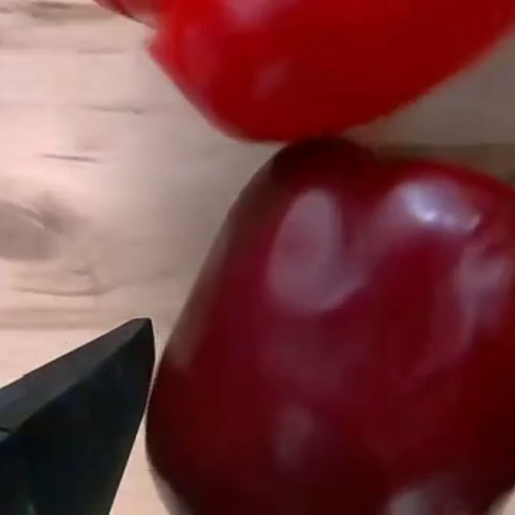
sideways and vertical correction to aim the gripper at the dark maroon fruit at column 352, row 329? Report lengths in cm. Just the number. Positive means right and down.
0.1, -2.0
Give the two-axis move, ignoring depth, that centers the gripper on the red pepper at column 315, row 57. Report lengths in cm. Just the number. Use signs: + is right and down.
-0.6, -5.9
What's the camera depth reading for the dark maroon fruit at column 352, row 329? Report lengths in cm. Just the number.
7.2
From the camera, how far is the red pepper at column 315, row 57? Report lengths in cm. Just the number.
6.2
